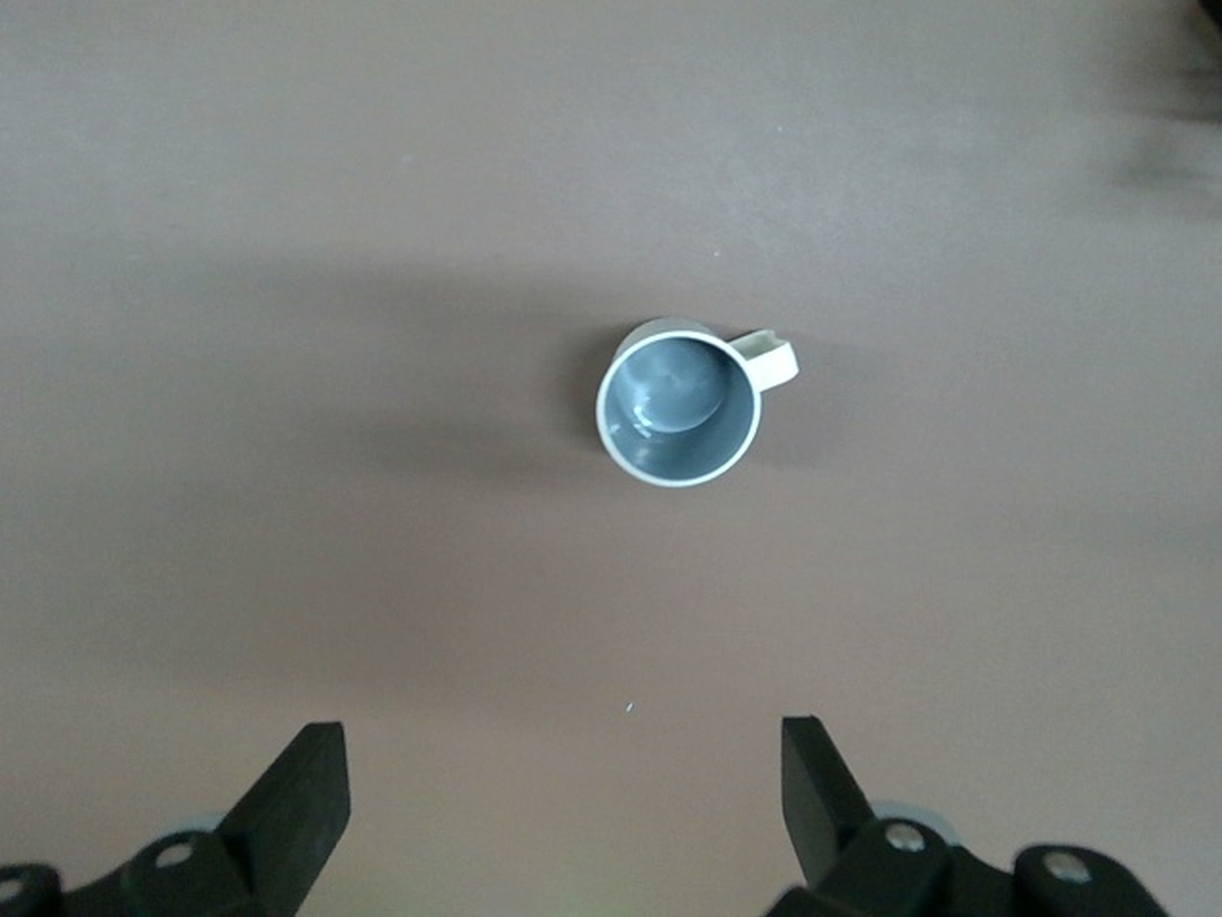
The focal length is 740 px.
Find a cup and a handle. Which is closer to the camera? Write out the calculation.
Cup: pixel (676, 411), depth ≈ 47.5 cm
Handle: pixel (770, 358), depth ≈ 38.6 cm
Depths: 38.6 < 47.5
Closer to the camera: handle
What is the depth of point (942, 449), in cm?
47.9
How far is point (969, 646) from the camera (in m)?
0.52
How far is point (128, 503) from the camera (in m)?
0.51
